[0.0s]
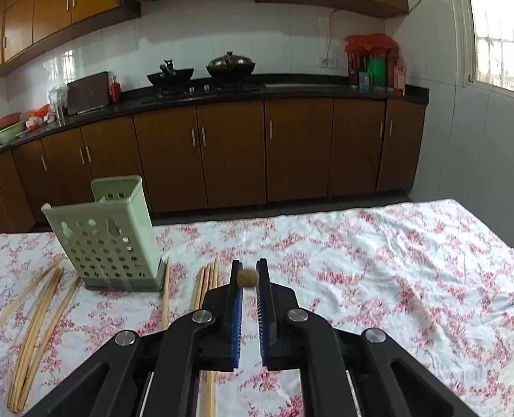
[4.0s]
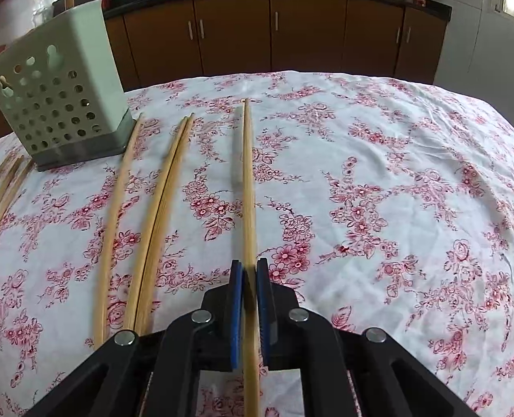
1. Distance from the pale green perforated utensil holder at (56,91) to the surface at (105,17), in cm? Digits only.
125.7
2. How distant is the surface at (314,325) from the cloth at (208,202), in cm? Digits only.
10.9
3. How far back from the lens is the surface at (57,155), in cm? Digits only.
18.7
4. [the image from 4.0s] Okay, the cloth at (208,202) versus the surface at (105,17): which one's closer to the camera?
cloth at (208,202)
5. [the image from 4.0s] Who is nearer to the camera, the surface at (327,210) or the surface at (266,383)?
surface at (266,383)
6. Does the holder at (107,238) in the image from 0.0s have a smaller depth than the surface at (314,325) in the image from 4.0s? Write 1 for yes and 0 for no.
0
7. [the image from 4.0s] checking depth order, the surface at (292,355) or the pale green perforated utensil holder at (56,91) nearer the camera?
surface at (292,355)
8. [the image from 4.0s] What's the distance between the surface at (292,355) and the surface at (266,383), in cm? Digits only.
4.5
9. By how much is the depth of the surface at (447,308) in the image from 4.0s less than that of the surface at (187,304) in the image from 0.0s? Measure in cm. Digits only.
17.5
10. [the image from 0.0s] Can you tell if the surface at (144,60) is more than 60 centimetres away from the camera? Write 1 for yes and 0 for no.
1
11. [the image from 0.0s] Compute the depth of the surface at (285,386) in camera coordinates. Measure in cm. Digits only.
18.9
